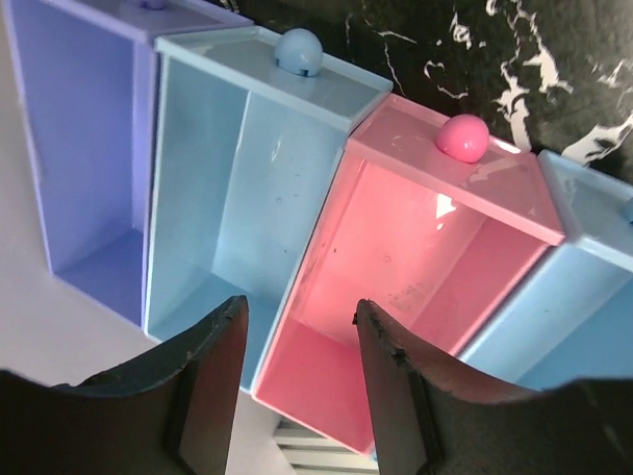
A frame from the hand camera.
how far is the hand from the pink bin at pixel <429, 234> at the finger tips
A: 10.2 centimeters
B: 4.9 centimeters
A

Figure out the distance from the fingertips to the purple bin at pixel <87, 61>.
A: 27.0 centimeters
B: 16.5 centimeters
B

Straight-line distance, gripper fingertips to the end light blue bin at pixel <254, 132>?
A: 11.8 centimeters
B: 5.6 centimeters
A

remaining TCP advance to the small pale round knob at pixel <298, 54>?
A: 4.1 centimeters
B: 8.0 centimeters
B

how far sideways is the small pale round knob at pixel <298, 54> from the tool tip
Report lengths in centimeters.
0.2 centimeters left

